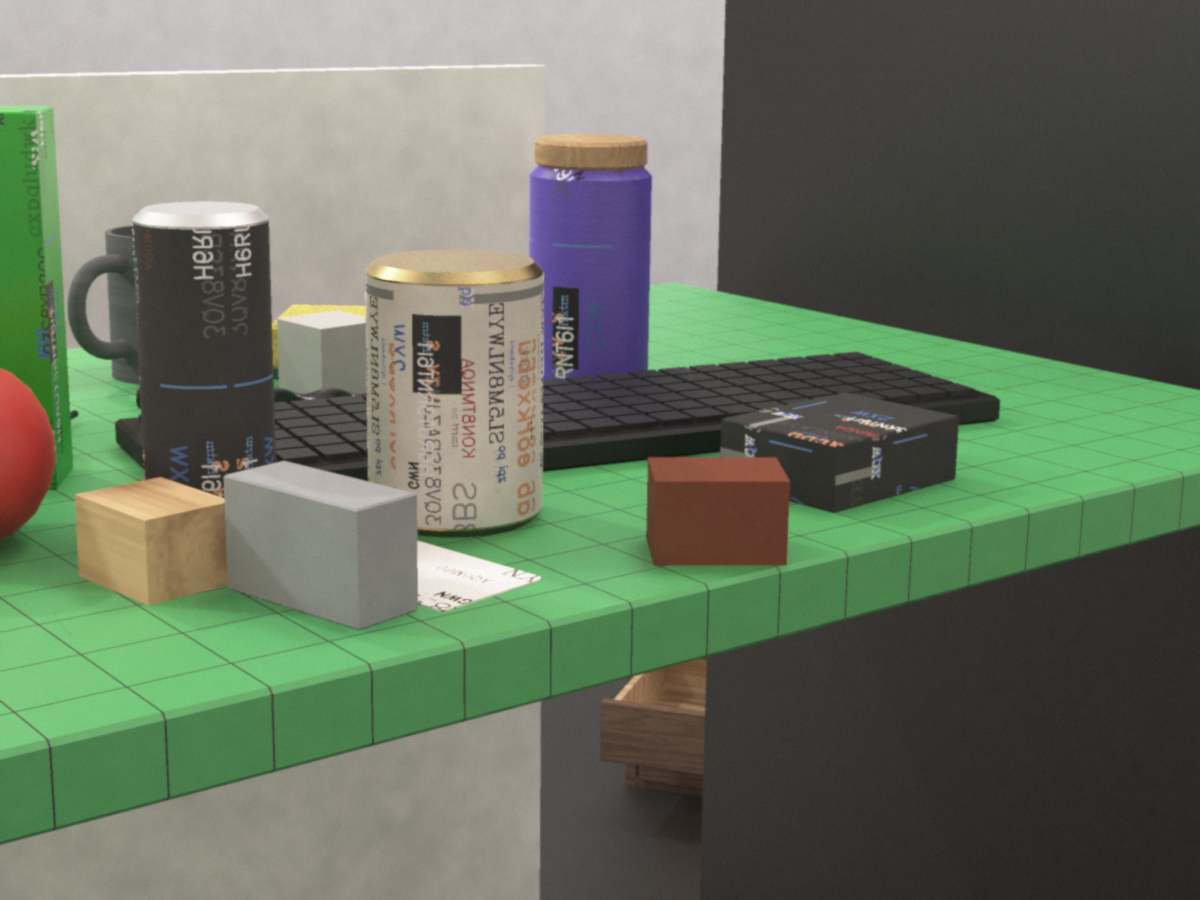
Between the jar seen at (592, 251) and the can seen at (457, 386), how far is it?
28.5cm
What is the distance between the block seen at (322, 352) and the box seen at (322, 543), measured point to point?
35.8cm
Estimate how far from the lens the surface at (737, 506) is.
74.3cm
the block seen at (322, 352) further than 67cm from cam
Yes
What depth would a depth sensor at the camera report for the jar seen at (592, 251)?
102.9cm
